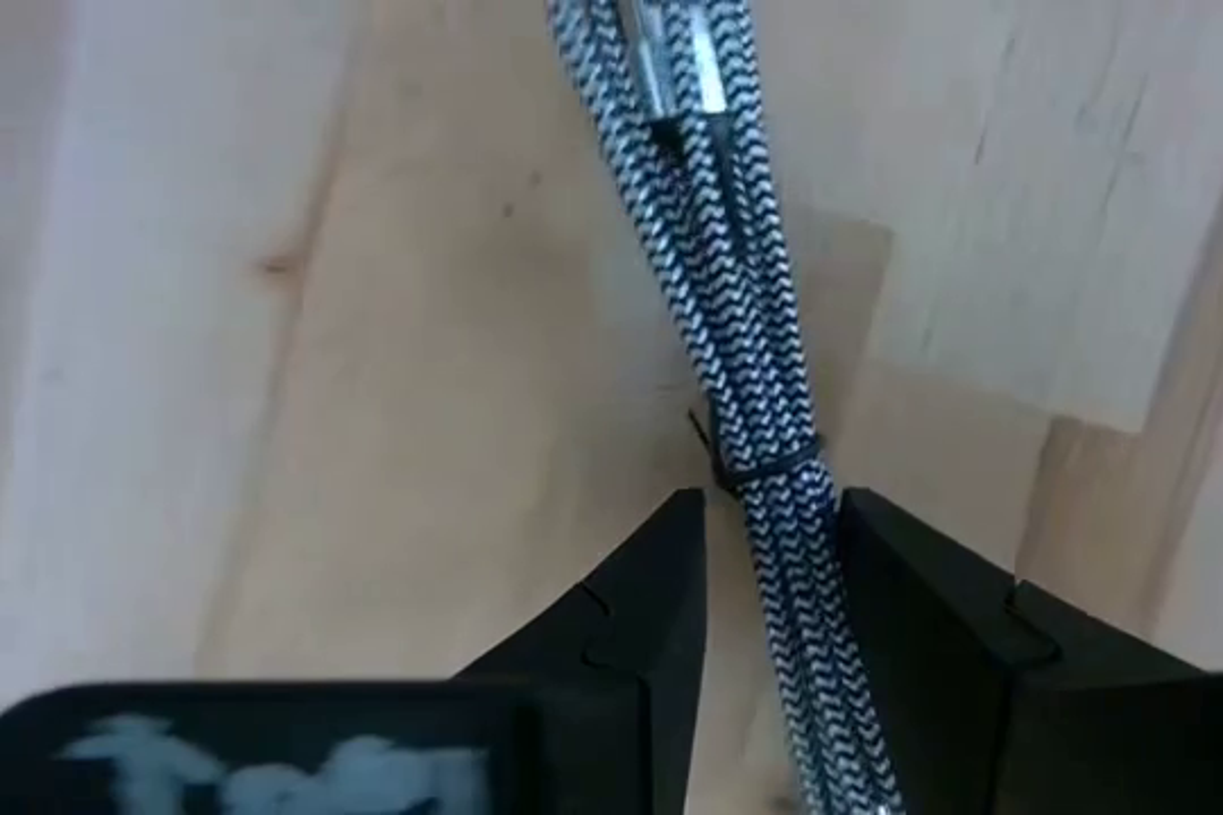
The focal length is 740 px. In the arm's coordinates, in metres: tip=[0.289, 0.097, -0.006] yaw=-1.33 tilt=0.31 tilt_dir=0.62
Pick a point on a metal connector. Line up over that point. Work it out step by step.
Metal connector: pixel (651, 59)
Spot straight below the gripper: (791, 529)
Gap right in the picture ≈ -0.017 m
Gap up in the picture ≈ 0.063 m
Picture right, in the arm's axes = (cos(yaw), sin(yaw)) = (cos(-1.33), sin(-1.33)) = (0.238, -0.971)
Picture up, in the arm's axes = (-sin(yaw), cos(yaw)) = (0.971, 0.238)
Move = gap right · picture right + gap up · picture up = -0.017 · (0.238, -0.971) + 0.063 · (0.971, 0.238) = (0.057, 0.032) m
Target = tip + move = (0.289, 0.097) + (0.057, 0.032) = (0.346, 0.129) m
Length of the move = √(0.057² + 0.032²) = 0.065 m
Lined up already (within 0.02 m)? 0.065 ≥ 0.02, so no
